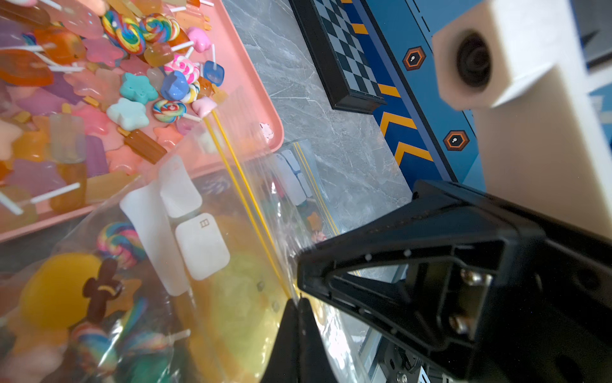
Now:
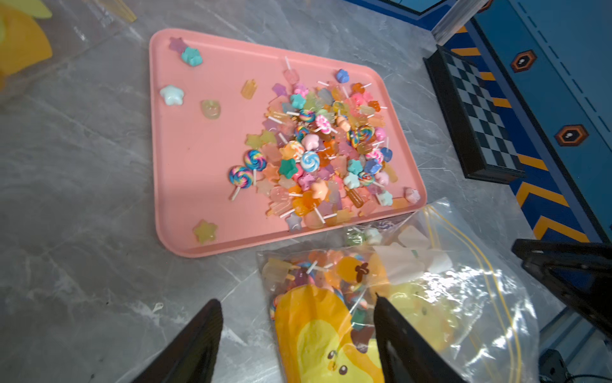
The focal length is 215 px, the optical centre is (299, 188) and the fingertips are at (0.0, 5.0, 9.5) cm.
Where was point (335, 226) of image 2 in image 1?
[73, 213]
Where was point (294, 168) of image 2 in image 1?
out of view
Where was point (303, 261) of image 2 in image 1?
out of view
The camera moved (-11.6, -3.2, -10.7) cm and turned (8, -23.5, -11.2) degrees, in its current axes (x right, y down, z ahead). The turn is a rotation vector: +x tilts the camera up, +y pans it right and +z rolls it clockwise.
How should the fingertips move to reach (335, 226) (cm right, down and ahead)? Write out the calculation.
In image 1: (73, 213)
Lens distortion: small
Corrected for the turn = (73, 213) rotated by (-8, 23.5, 11.2) degrees = (204, 207)
Disparity in x = 204 - 335 = -131 px
Pixels from centre = 204 - 299 = -95 px
Depth = (focal length · move right - pixels from centre · move ahead) / disparity = (215 · (-11.6) - (-95) · (-10.7)) / (-131) = (-2494 - 1016.5) / (-131) = -3510.5 / (-131) = 26.8 cm
Right of the camera ≈ 4.5 cm
Down from the camera ≈ 4.5 cm
From the fingertips = (right, down, depth) - fingertips = (4.5, 4.5, 26.8) - (0.0, 5.0, 9.5) = (4.5, -0.5, 17.3) cm
Between the fingers? no
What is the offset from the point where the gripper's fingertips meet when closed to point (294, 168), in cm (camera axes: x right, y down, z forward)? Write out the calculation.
In image 1: out of view, so can't triangulate
Estimated depth ≈ 25.3 cm
Right of the camera ≈ -0.7 cm
Down from the camera ≈ -2.1 cm
From the fingertips = (right, down, depth) - fingertips = (-0.7, -2.1, 25.3) - (0.0, 5.0, 9.5) = (-0.7, -7.1, 15.8) cm
Between the fingers? no
